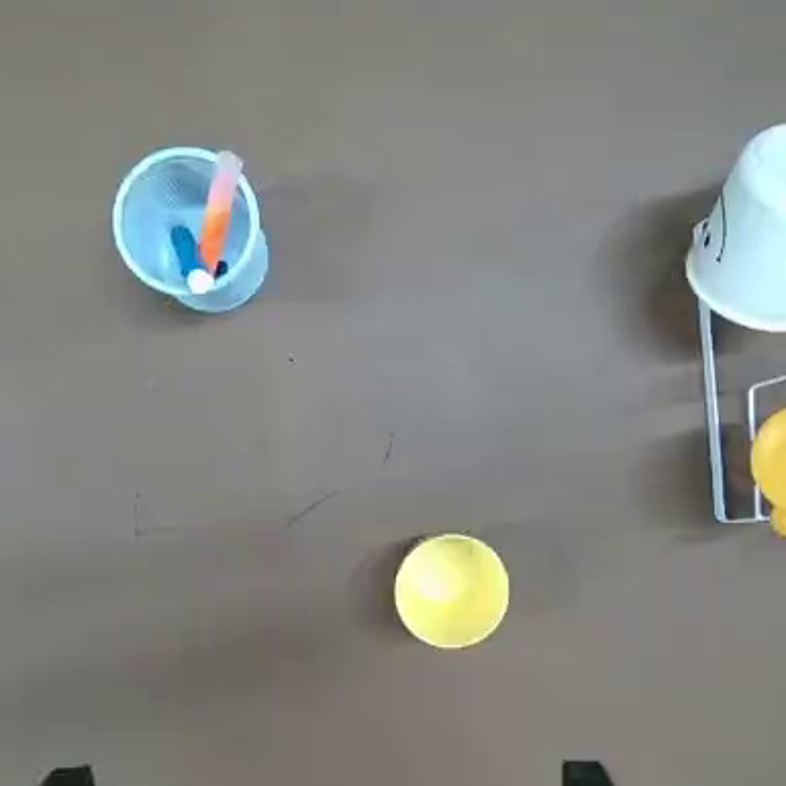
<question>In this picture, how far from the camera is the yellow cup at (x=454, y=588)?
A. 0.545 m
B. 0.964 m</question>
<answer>A</answer>
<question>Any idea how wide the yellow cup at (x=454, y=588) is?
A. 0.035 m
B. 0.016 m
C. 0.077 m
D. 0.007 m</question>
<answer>C</answer>
